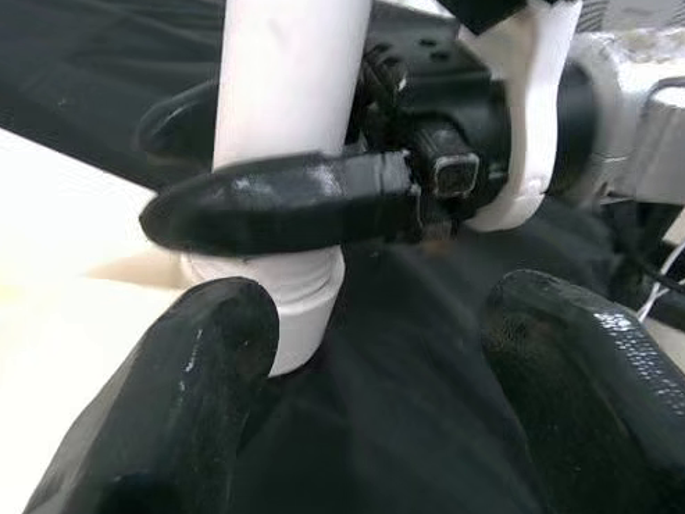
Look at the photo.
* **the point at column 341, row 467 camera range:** 185mm
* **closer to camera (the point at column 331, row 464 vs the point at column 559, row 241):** the point at column 331, row 464
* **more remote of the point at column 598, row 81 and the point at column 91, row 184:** the point at column 91, row 184
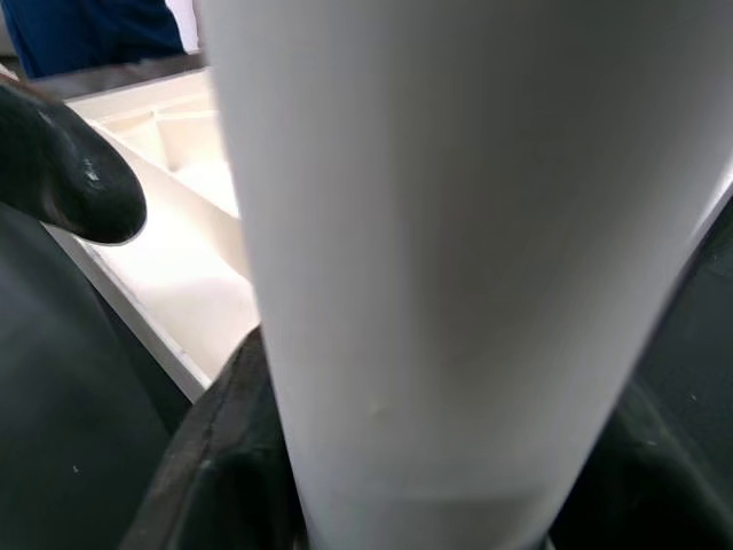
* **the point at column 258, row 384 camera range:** 63mm
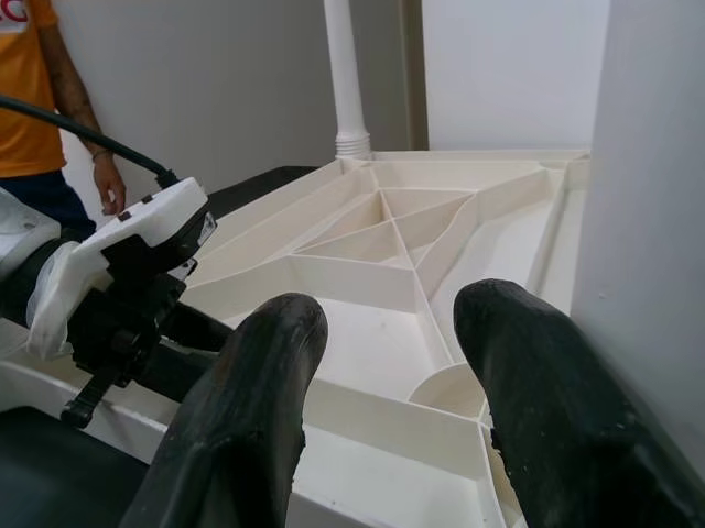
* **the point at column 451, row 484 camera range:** 186mm
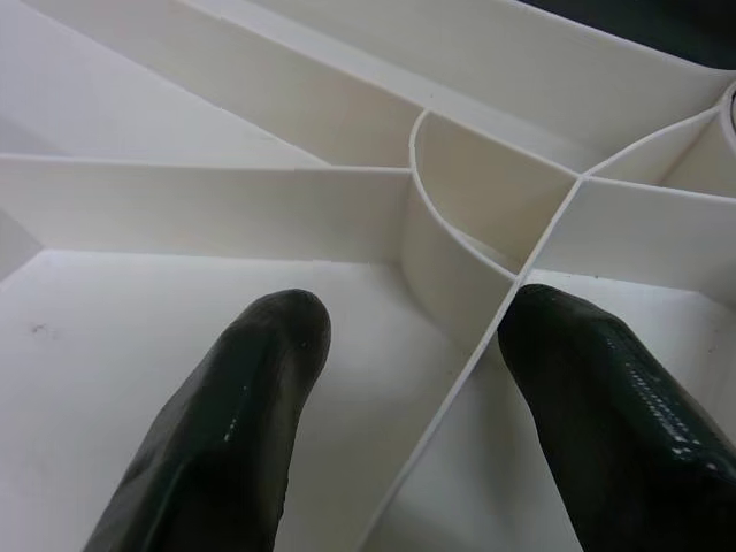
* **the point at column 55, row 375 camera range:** 114mm
